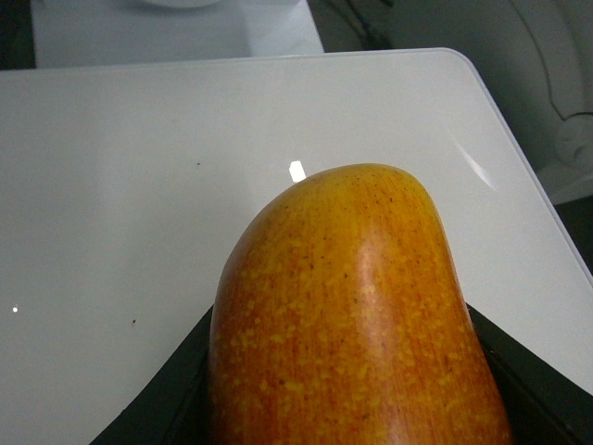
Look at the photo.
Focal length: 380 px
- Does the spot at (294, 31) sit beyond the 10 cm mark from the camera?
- yes
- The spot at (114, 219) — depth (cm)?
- ~16.4 cm
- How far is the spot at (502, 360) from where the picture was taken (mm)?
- ~74 mm
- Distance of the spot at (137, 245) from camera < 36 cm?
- yes
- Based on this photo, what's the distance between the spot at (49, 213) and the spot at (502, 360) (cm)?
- ~17.6 cm
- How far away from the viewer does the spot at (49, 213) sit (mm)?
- ~159 mm
